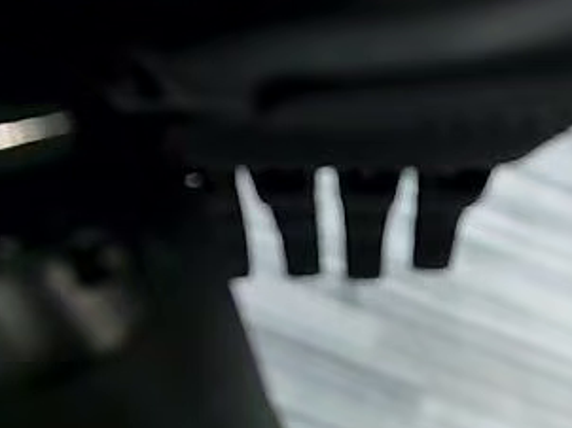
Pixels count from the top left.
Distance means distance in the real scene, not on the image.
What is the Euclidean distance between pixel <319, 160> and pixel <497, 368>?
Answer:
My estimate is 54.1cm.
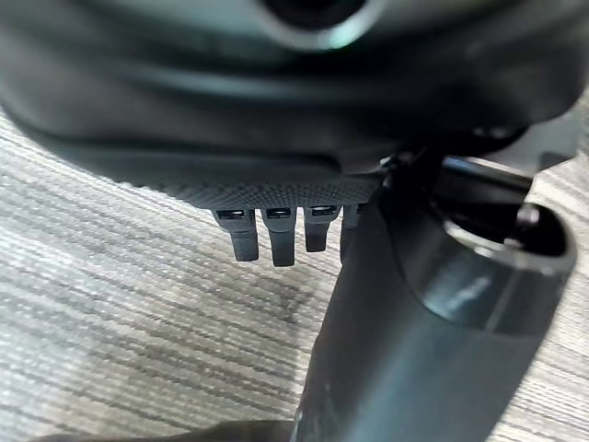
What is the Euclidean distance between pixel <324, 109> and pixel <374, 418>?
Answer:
My estimate is 6.7cm.
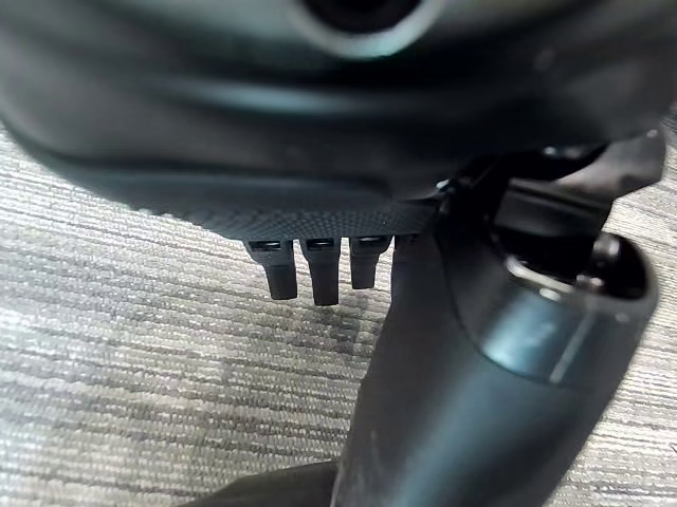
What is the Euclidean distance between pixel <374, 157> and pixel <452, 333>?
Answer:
My estimate is 3.6cm.
